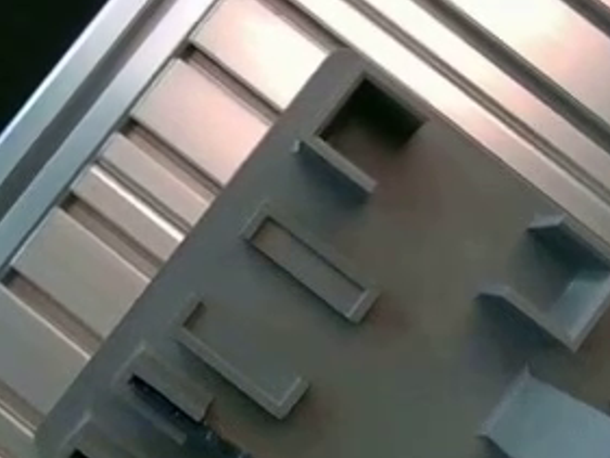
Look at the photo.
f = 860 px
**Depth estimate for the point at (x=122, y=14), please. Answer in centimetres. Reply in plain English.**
The depth of the point at (x=122, y=14) is 35.8 centimetres.

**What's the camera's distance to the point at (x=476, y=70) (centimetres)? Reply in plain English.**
The point at (x=476, y=70) is at a depth of 36.1 centimetres.

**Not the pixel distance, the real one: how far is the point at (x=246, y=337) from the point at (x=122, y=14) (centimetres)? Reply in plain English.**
The point at (x=122, y=14) lies at a distance from the point at (x=246, y=337) of about 14.4 centimetres.

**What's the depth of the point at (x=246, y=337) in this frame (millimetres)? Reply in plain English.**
The point at (x=246, y=337) appears at a camera distance of 346 millimetres.

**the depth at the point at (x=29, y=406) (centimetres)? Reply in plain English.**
The camera sees the point at (x=29, y=406) at a depth of 35.5 centimetres.

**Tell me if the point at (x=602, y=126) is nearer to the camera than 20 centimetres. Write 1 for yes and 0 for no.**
0

